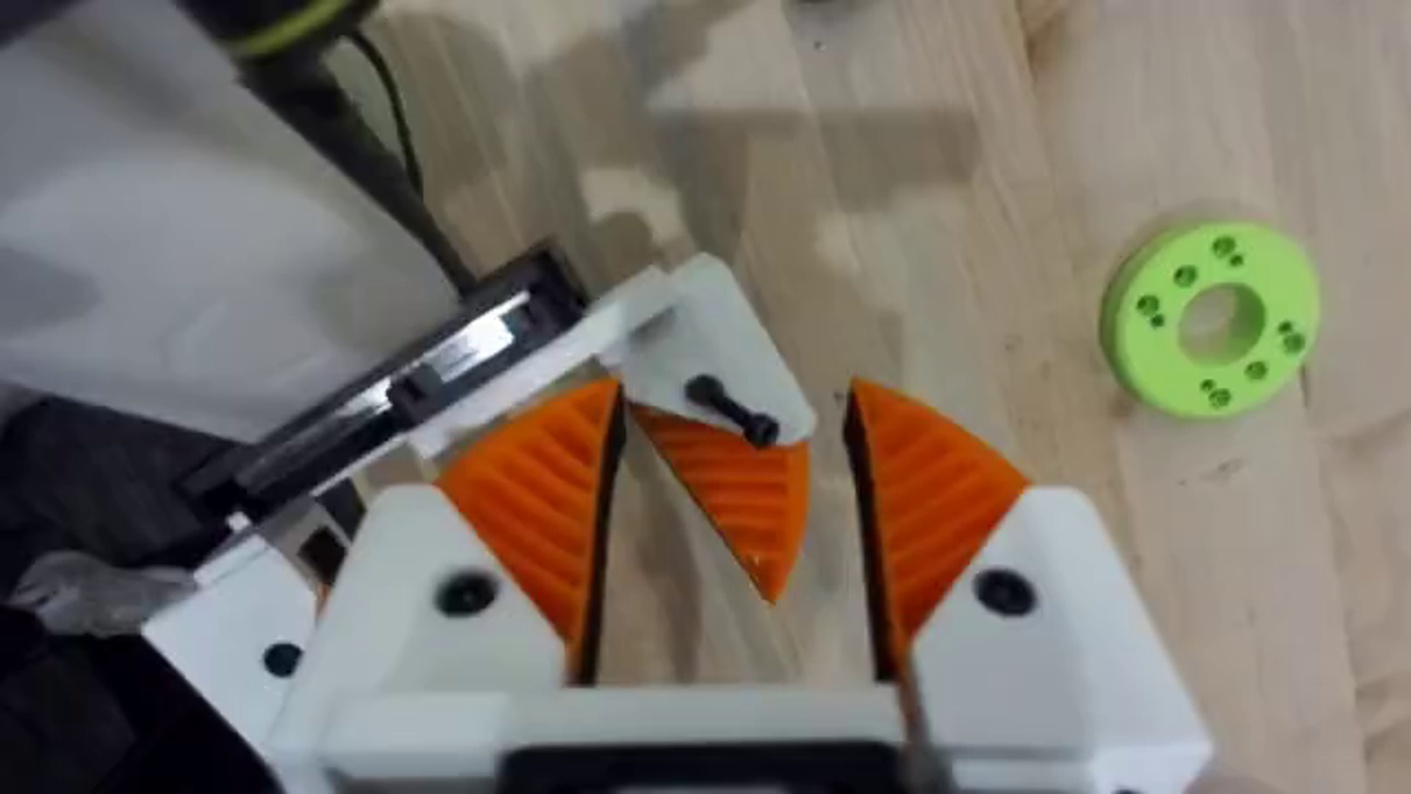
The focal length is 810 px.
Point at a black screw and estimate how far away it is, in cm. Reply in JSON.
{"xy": [708, 395], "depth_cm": 20.9}
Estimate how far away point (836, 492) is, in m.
0.398
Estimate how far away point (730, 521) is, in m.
0.229
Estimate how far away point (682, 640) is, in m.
0.423
